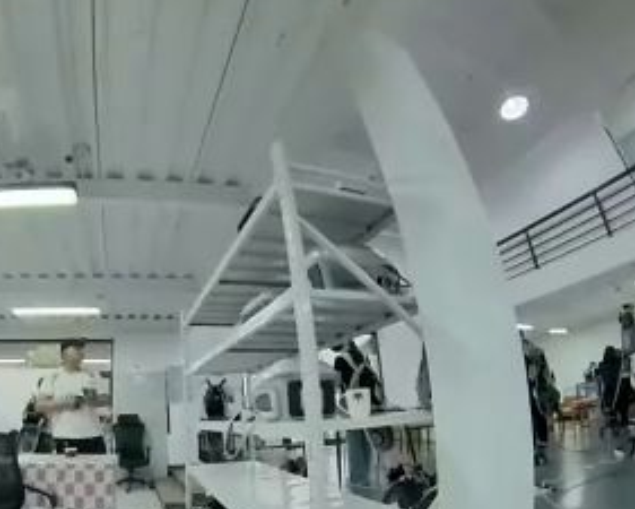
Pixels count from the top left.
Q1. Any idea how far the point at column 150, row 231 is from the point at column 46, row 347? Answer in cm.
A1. 246.4 centimetres or so.

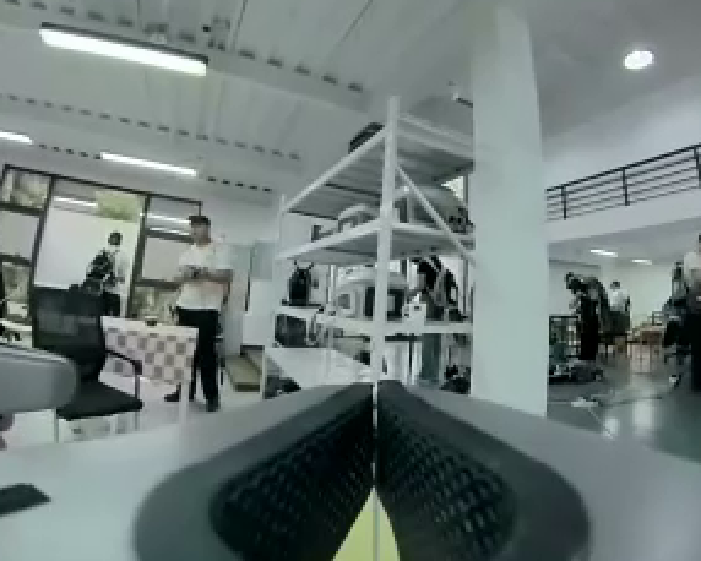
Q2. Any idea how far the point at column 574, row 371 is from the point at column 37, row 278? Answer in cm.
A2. 700.9 centimetres or so.

